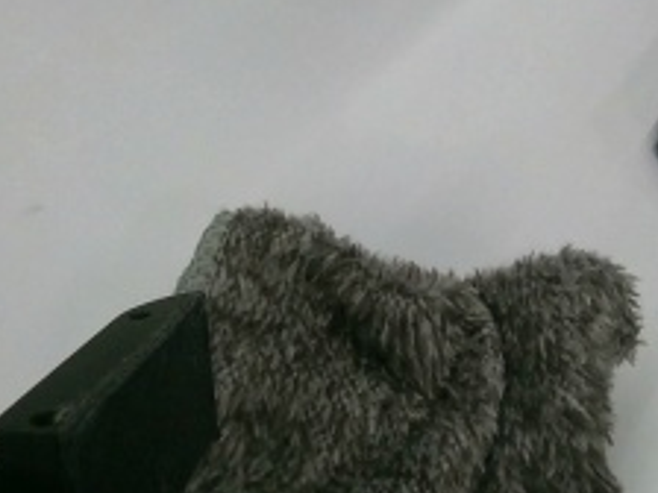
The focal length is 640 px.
(1) Checking: how far is point <333, 485> from the cloth at <412, 444>? Report lengths in cm.
Solution: 1.8 centimeters.
(2) Looking at this photo, is point <242, 22> or the cloth at <412, 444> farther from where the picture was taken?
A. point <242, 22>
B. the cloth at <412, 444>
Solution: A.
(3) Estimate, in the real 3D scene, the distance from point <489, 397> to point <163, 48>.
A. 9.1 centimeters
B. 17.0 centimeters
C. 31.7 centimeters
Solution: B.
(4) Guess how far point <163, 48> is from the lens.
A. 5.3 centimeters
B. 11.1 centimeters
C. 23.5 centimeters
Solution: C.
(5) Which of the two, point <515, 385> or point <177, 154>, is further from the camera?
A. point <177, 154>
B. point <515, 385>
Solution: A.
(6) distance from camera to point <333, 485>?
A. 12.3 centimeters
B. 91.7 centimeters
C. 47.0 centimeters
D. 24.1 centimeters
Solution: A.
(7) what depth is point <400, 388> at
A. 60.2 centimeters
B. 29.4 centimeters
C. 14.4 centimeters
D. 7.0 centimeters
Solution: C.
(8) Give me the depth of point <489, 397>.
A. 6.3 centimeters
B. 3.0 centimeters
C. 1.4 centimeters
D. 13.2 centimeters
Solution: D.
